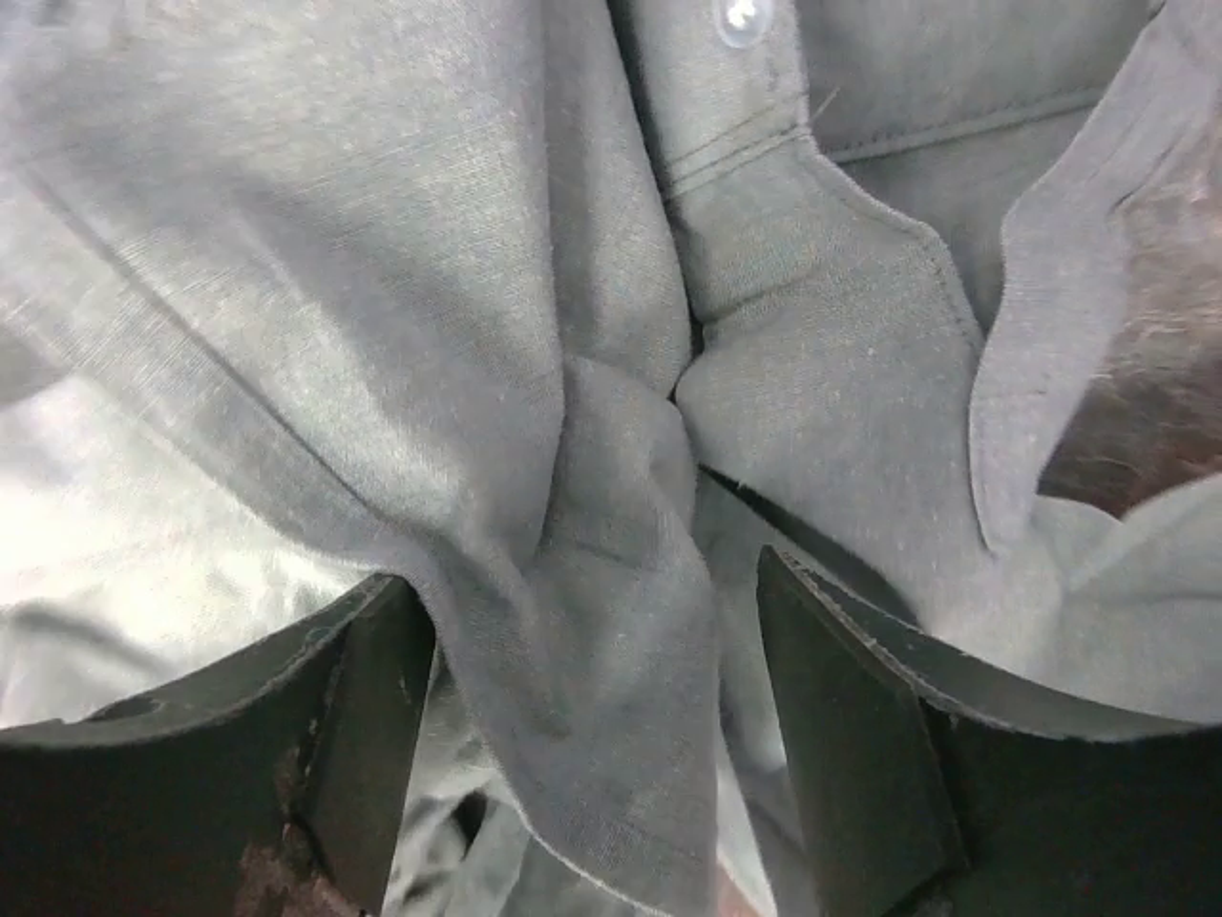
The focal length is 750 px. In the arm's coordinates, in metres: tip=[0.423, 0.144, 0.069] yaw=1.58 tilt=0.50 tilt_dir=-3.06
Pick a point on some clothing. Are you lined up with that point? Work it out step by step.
Clothing: pixel (358, 272)
Going straight down, the gripper lands at: (598, 562)
Gap right in the picture ≈ -0.039 m
Gap up in the picture ≈ 0.057 m
Picture right, in the arm's axes = (cos(yaw), sin(yaw)) = (cos(1.58), sin(1.58)) = (-0.009, 1.000)
Picture up, in the arm's axes = (-sin(yaw), cos(yaw)) = (-1.000, -0.009)
Move = gap right · picture right + gap up · picture up = -0.039 · (-0.009, 1.000) + 0.057 · (-1.000, -0.009) = (-0.057, -0.040) m
New position = tip + move = (0.423, 0.144) + (-0.057, -0.040) = (0.366, 0.104) m
Distance to move = √((-0.057)² + (-0.040)²) = 0.070 m
Lined up (within 0.02 m)? 0.070 ≥ 0.02, so no
